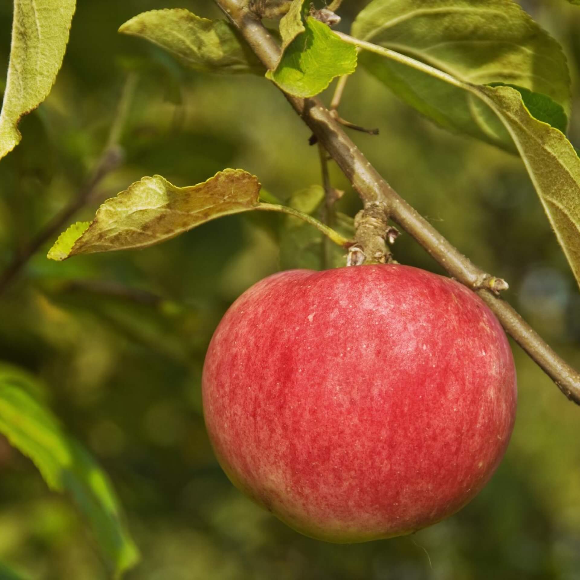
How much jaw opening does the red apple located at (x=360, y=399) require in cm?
roughly 7.5 cm
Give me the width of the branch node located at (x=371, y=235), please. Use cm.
roughly 0.8 cm
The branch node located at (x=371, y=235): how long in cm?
roughly 1.6 cm
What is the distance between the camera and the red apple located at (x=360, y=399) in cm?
roughly 26.6 cm
